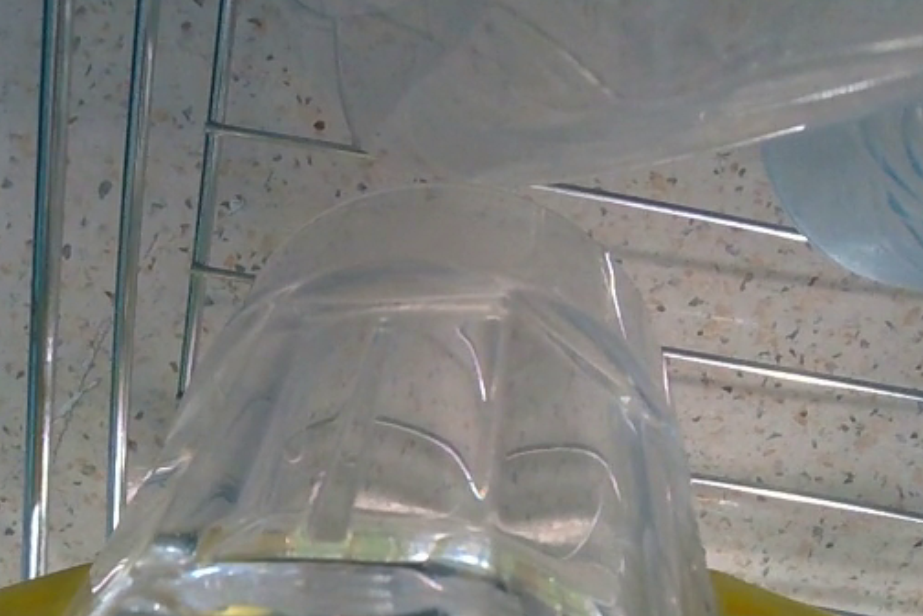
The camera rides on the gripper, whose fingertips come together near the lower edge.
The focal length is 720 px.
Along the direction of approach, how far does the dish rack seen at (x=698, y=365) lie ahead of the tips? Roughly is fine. 10 cm in the pointing direction.
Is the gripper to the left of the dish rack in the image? yes
